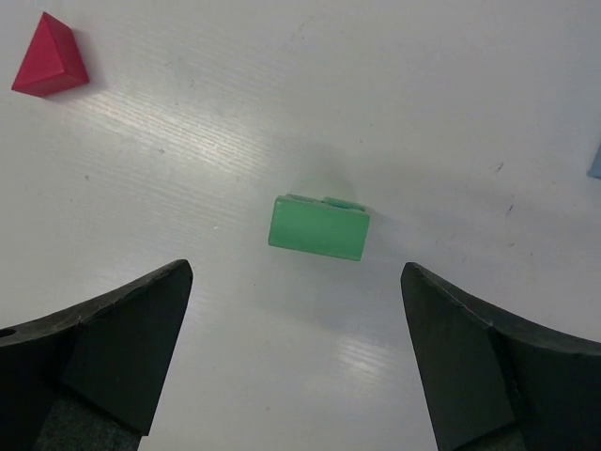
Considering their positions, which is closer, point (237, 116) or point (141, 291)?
point (141, 291)

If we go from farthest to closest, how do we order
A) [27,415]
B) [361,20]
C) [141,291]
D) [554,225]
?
[554,225] → [361,20] → [141,291] → [27,415]

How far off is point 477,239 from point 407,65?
0.499 feet

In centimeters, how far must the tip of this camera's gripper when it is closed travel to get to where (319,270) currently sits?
15.9

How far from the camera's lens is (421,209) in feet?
0.99

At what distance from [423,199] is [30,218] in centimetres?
31.7

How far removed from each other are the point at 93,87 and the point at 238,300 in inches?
7.92

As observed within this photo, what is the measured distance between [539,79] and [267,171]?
0.750ft

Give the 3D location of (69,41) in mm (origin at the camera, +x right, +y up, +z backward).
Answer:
(-176, 133, -268)

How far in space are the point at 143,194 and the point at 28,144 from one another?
0.10 meters

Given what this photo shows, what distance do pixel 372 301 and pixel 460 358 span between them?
0.735 ft

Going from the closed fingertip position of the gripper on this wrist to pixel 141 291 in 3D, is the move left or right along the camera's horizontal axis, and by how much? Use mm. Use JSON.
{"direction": "left", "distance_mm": 43}

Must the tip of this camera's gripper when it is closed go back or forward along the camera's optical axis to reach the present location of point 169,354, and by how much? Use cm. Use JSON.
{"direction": "back", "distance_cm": 1.9}

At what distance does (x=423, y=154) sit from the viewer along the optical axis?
0.29 metres

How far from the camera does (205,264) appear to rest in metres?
0.30

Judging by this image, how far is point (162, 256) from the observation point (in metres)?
0.30

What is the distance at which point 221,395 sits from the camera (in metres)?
0.32

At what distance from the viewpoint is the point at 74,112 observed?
282 mm

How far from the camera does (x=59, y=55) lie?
0.25 meters

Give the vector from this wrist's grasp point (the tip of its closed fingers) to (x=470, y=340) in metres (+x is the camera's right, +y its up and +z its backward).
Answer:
(0.044, -0.008, 0.063)

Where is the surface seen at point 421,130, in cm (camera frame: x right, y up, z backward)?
(8.9, 7.4, -29.3)

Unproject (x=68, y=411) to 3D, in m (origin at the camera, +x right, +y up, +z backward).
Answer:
(-0.050, -0.039, -0.076)

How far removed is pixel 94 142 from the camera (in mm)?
286

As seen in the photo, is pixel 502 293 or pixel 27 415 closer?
pixel 27 415

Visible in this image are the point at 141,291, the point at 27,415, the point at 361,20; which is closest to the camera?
the point at 27,415

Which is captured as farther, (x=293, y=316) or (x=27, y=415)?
(x=293, y=316)

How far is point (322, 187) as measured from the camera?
29.7 cm
